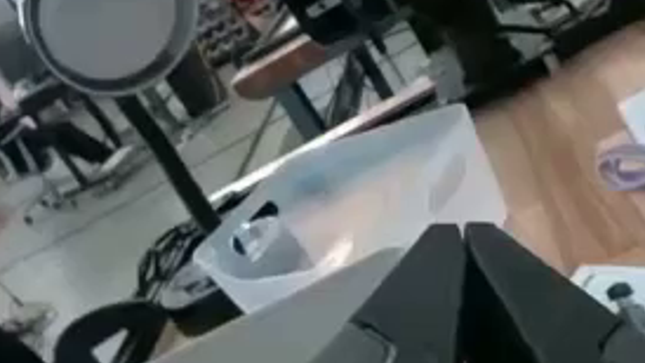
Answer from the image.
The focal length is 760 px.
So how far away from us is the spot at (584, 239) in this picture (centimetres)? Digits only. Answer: 44.4
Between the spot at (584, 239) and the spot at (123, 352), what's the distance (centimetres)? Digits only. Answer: 40.4
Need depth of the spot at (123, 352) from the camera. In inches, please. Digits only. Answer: 26.2
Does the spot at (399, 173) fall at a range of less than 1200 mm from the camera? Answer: yep
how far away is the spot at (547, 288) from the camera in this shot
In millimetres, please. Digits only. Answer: 81
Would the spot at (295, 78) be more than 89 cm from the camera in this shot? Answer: yep
